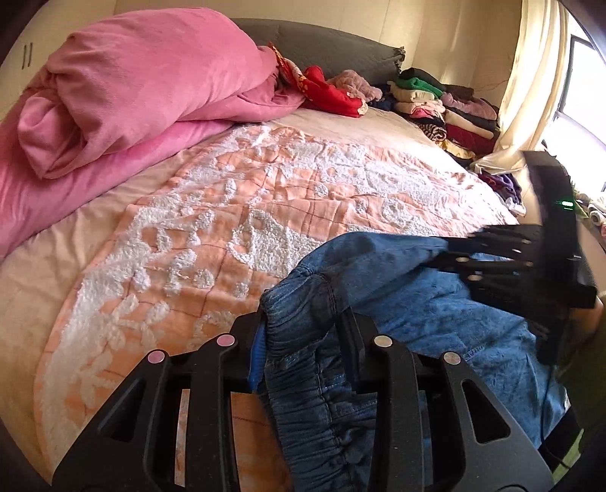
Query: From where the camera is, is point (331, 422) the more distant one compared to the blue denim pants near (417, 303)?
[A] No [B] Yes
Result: [A]
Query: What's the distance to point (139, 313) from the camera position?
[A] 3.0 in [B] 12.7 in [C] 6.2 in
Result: [C]
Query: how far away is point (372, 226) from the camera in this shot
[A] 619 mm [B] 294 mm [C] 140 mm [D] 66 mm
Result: [B]
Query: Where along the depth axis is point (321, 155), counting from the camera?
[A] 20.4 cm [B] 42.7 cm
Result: [B]
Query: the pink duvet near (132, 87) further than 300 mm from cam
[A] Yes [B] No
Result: [B]
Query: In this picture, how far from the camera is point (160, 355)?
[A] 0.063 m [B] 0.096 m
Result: [A]
